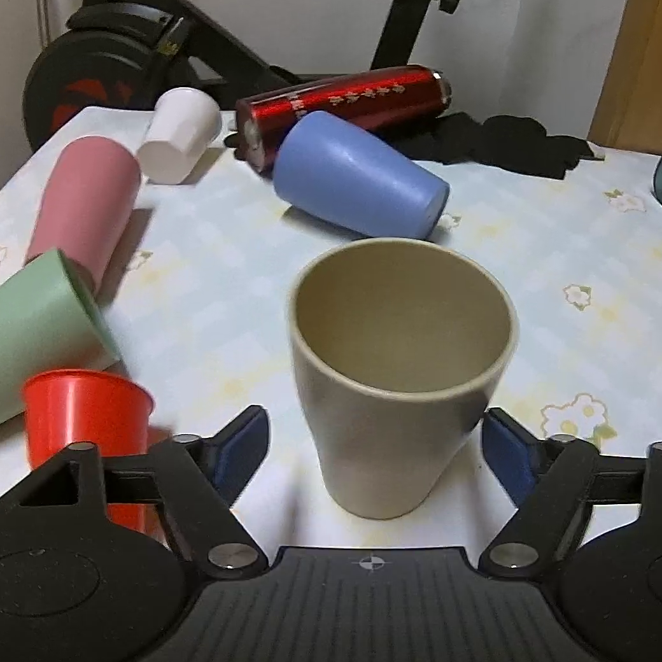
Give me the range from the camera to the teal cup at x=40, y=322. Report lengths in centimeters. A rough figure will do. approximately 17 centimeters
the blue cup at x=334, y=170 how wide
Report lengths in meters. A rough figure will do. approximately 0.06 meters
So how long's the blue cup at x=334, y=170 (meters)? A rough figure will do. approximately 0.11 meters
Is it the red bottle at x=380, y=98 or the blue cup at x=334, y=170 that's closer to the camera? the blue cup
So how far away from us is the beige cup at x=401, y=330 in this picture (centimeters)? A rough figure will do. approximately 17 centimeters
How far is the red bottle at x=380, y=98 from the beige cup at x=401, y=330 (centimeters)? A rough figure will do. approximately 27 centimeters
